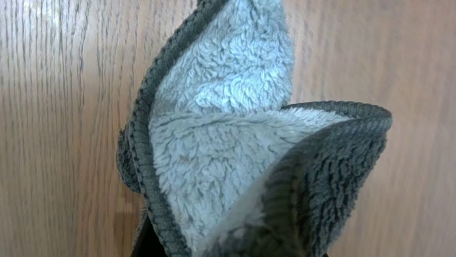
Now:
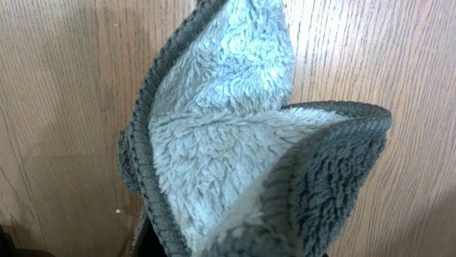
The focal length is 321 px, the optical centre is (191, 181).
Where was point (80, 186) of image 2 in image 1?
out of view
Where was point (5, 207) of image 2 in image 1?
out of view
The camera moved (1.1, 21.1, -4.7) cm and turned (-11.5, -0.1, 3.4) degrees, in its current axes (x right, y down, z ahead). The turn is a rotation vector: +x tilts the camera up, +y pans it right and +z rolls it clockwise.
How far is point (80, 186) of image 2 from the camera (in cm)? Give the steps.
Match in image 1: out of view, so can't triangulate
Depth by eye: about 51.2 cm
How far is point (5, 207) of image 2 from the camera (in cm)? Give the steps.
Match in image 1: out of view, so can't triangulate
Depth by eye: about 52.6 cm
